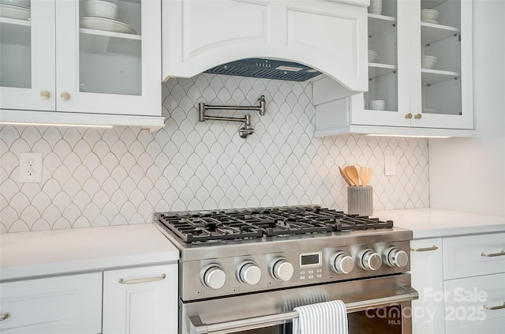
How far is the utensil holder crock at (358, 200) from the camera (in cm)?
208.2
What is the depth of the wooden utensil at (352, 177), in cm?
217.8
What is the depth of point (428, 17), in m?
2.178
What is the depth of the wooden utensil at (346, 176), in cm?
220.1
